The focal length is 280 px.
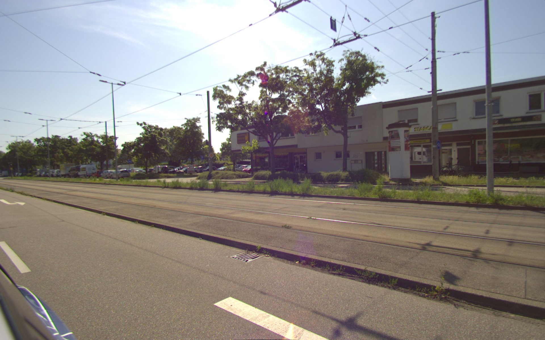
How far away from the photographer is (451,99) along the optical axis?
23573mm

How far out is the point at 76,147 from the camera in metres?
70.2

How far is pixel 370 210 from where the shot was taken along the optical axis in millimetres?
8746

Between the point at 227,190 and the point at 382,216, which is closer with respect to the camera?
the point at 382,216

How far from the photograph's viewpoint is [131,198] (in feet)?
49.2

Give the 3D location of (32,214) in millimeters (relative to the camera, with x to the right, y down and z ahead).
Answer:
(-8885, 1659, 10665)

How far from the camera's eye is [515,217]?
701 cm

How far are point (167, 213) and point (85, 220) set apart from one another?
2.58 meters

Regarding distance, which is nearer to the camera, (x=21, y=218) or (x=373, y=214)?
(x=373, y=214)

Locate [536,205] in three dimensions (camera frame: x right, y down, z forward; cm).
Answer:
(729, 97, 769)

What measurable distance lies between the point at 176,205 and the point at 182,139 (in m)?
37.9

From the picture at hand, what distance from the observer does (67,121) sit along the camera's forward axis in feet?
75.0

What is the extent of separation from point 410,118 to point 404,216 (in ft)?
69.9

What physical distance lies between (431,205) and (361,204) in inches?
84.2

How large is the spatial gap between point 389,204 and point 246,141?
30.9 metres

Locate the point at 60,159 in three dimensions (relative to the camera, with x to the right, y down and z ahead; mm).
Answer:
(-57038, -2588, 77589)

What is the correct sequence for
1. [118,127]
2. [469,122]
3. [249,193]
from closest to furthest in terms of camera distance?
1. [249,193]
2. [469,122]
3. [118,127]

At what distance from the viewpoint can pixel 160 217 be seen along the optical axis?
869 cm

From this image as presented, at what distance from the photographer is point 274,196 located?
43.9ft

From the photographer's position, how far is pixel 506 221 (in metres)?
6.57

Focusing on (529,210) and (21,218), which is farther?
(21,218)

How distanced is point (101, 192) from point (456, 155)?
96.8ft

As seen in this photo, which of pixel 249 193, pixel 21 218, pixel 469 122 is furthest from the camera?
pixel 469 122
